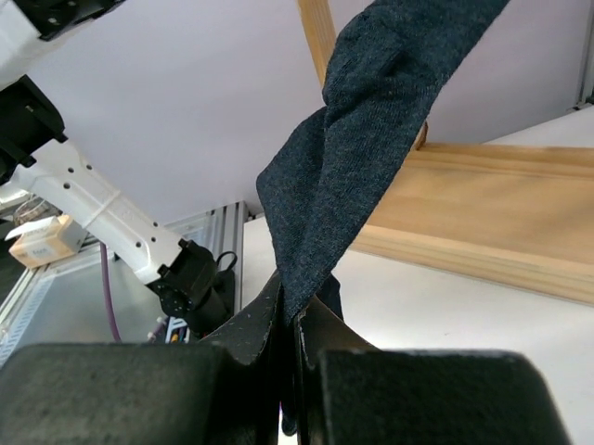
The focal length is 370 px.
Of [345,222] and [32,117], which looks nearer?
[345,222]

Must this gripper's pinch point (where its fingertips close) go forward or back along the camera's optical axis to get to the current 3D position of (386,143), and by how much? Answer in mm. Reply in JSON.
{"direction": "back", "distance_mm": 50}

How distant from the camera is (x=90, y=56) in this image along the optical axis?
0.59 m

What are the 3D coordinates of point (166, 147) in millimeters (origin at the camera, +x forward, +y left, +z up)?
(712, 256, 153)

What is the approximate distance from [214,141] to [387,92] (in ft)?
2.13

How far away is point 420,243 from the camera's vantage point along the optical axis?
491mm

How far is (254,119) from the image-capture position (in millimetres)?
690

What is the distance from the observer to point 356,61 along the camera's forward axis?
110mm

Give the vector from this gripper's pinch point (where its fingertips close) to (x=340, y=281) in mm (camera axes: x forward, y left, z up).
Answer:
(405, -70, -65)

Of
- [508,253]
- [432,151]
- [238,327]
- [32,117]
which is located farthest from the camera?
[432,151]

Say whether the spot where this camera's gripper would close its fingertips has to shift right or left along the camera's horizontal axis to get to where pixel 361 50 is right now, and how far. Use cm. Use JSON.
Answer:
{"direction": "right", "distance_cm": 2.3}

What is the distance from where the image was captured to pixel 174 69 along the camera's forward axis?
62.0cm

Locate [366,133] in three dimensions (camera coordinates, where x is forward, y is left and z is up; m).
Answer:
(0.101, -0.019, 0.026)

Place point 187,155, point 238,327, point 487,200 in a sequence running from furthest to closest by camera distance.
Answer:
point 187,155
point 487,200
point 238,327

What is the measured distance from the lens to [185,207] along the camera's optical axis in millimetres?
803

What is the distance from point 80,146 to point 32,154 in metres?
0.35

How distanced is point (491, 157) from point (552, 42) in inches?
10.53

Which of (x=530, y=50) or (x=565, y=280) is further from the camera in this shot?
(x=530, y=50)

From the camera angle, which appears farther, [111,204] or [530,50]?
[530,50]

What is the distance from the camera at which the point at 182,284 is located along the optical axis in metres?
0.47

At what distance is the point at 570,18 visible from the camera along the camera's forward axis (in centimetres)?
62.4

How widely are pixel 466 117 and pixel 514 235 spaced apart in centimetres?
32.4

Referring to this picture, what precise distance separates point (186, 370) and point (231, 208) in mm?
782

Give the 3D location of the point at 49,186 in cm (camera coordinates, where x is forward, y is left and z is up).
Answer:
(39.7, 27.3, 4.3)

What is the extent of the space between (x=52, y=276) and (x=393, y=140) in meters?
0.95

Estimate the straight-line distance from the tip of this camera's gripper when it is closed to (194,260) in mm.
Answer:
367

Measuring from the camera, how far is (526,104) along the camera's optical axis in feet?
2.35
